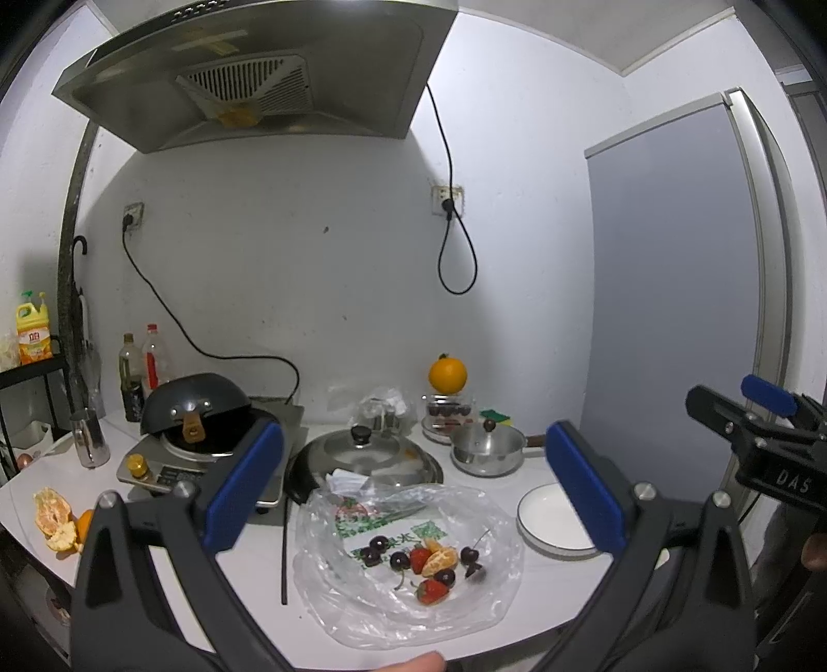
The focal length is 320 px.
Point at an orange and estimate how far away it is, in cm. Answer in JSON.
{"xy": [449, 376], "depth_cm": 73.9}
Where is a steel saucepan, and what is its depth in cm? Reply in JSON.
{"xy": [492, 456], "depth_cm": 58.0}
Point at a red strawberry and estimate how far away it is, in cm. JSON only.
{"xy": [432, 591], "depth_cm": 28.3}
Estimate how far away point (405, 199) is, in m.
0.829
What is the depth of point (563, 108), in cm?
88.0
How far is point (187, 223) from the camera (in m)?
0.719
